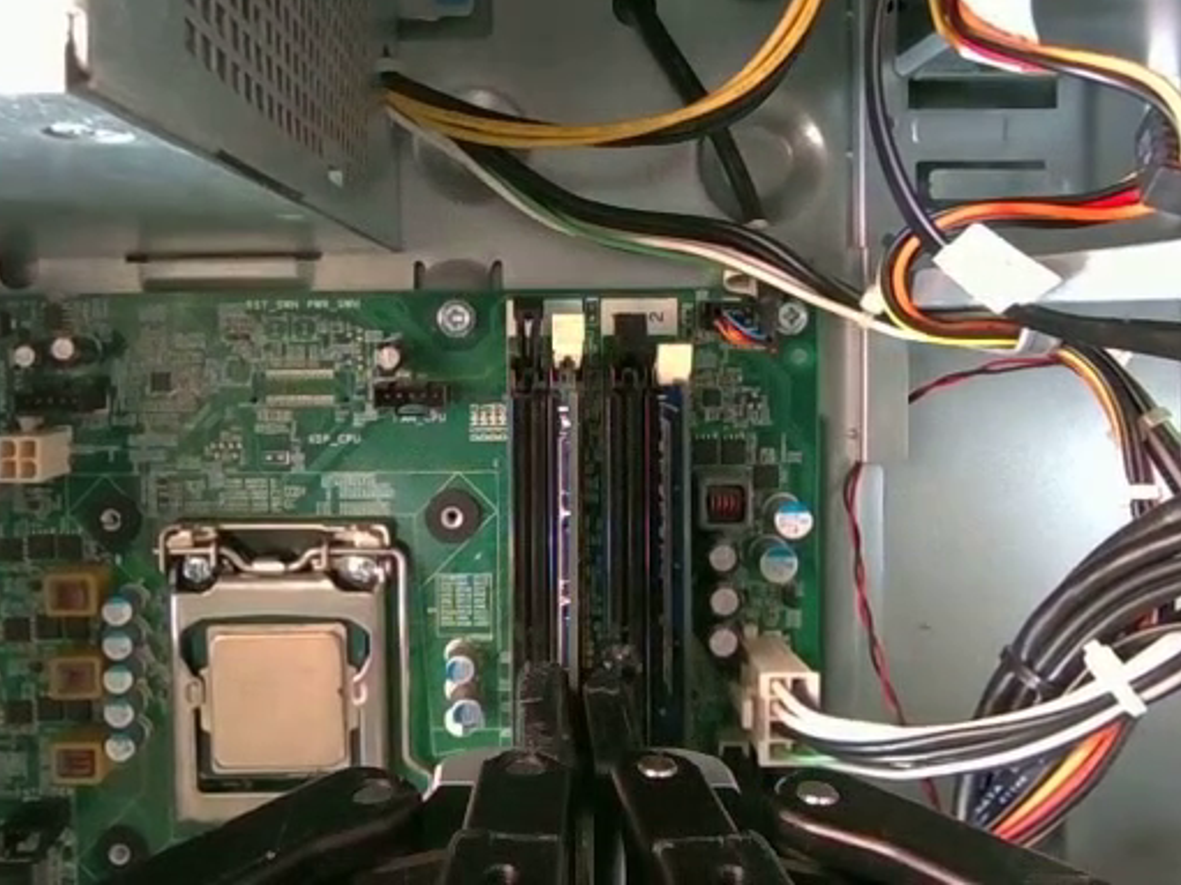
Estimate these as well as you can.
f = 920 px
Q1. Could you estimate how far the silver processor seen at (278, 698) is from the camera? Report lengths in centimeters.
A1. Approx. 19.5 centimeters.

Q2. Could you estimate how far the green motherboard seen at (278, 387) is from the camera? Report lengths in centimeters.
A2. Approx. 20.0 centimeters.

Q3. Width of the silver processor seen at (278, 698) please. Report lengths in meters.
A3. Approx. 0.031 meters.

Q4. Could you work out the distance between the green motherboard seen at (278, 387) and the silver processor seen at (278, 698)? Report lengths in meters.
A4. Approx. 0.067 meters.

